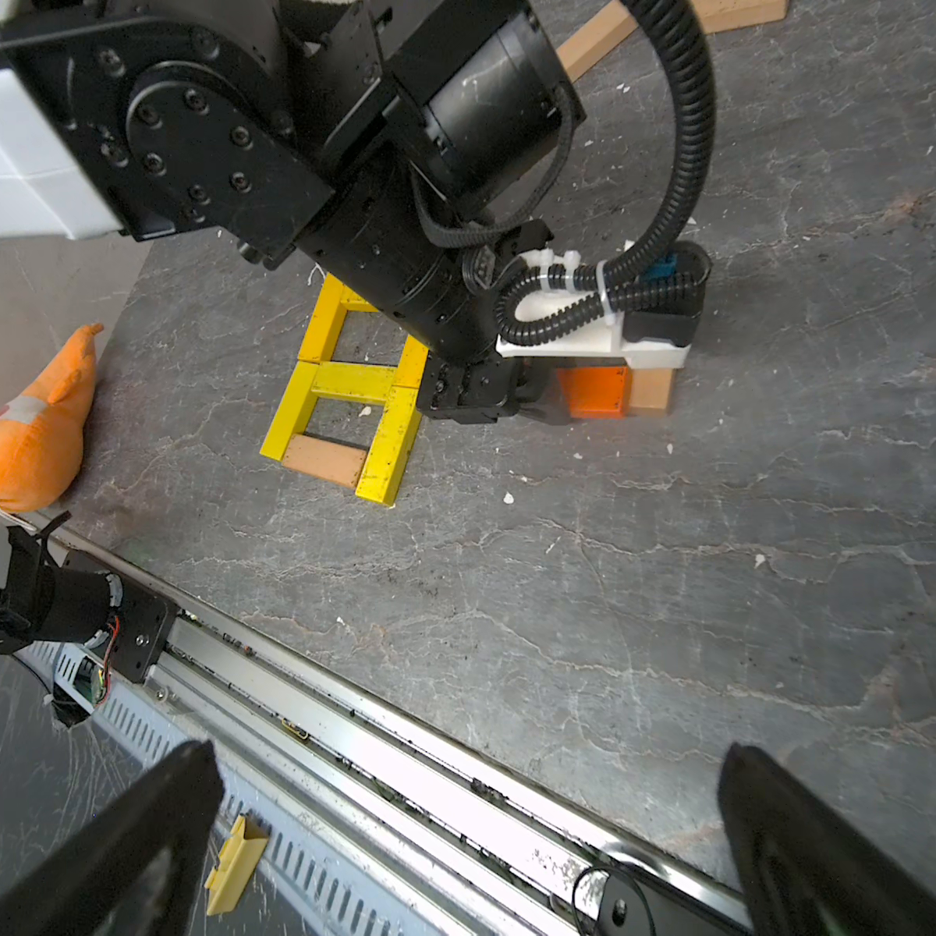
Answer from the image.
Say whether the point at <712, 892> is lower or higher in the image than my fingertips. lower
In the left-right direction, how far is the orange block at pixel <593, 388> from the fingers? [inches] right by 2.9
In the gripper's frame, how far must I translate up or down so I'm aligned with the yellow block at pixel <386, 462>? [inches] down by 3.6
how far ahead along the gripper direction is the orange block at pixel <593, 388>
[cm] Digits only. 26.5
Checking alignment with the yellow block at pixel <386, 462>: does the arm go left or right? left
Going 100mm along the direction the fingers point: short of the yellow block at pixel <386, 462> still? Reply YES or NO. YES
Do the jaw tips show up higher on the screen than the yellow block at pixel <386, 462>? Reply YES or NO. NO
